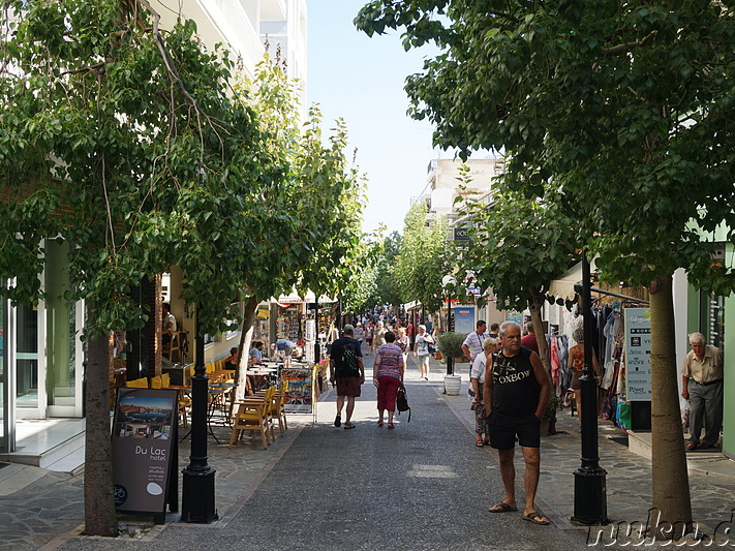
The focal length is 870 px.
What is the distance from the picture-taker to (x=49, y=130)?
283 inches

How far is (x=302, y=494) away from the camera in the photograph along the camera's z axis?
10.1 meters

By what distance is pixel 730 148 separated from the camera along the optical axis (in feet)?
21.9

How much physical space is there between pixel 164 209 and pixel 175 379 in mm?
13503

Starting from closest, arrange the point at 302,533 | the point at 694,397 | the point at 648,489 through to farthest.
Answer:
the point at 302,533, the point at 648,489, the point at 694,397

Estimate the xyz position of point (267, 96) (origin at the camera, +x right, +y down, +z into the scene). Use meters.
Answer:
(-1.85, -3.30, 16.09)

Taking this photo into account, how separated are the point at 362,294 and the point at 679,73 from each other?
47.1 meters

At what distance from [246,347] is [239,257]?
9120 millimetres

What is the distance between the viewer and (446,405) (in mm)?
20767

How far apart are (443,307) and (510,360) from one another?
48487mm

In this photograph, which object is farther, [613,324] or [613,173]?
[613,324]

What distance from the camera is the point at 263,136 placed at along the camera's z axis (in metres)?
8.89

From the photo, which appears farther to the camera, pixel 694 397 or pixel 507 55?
pixel 694 397

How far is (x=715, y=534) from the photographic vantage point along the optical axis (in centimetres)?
792

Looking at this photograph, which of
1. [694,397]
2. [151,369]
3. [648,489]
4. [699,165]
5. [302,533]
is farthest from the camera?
[151,369]

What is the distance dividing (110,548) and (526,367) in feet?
13.7

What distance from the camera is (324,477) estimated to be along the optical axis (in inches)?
441

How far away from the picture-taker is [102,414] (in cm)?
805

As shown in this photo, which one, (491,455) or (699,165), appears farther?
(491,455)

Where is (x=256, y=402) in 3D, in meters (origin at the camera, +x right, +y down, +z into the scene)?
(-1.78, 2.04, 14.02)

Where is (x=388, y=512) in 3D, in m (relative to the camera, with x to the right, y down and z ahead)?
(0.21, 2.46, 9.07)

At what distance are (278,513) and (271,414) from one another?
19.6ft

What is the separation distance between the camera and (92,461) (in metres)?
8.03
